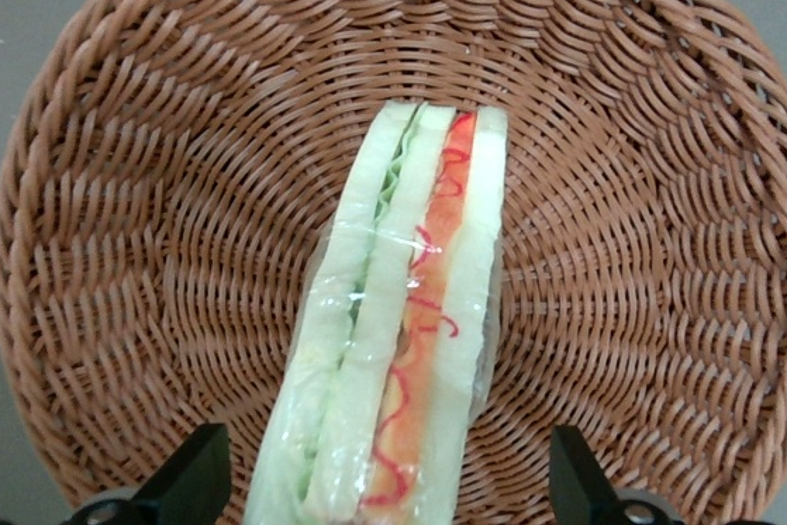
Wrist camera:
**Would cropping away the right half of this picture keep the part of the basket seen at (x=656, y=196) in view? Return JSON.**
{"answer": "no"}

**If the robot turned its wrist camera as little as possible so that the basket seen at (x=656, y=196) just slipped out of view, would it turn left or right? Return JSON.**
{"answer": "left"}

